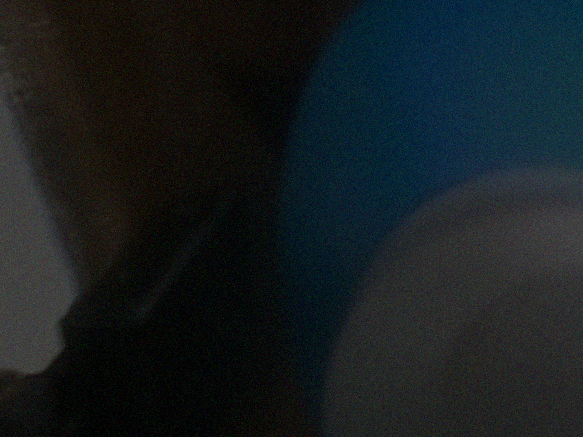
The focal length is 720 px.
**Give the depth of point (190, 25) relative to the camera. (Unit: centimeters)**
12.1cm, roughly.

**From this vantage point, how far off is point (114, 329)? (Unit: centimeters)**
About 6.7cm.

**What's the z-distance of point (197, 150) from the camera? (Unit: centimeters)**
I'd say 11.7cm.

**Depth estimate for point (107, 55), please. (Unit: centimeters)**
Depth: 9.3cm.

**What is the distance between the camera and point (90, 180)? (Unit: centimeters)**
Depth: 8.4cm.

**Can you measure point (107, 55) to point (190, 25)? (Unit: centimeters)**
That's roughly 3.1cm.

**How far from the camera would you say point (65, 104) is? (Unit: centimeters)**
I'd say 8.3cm.

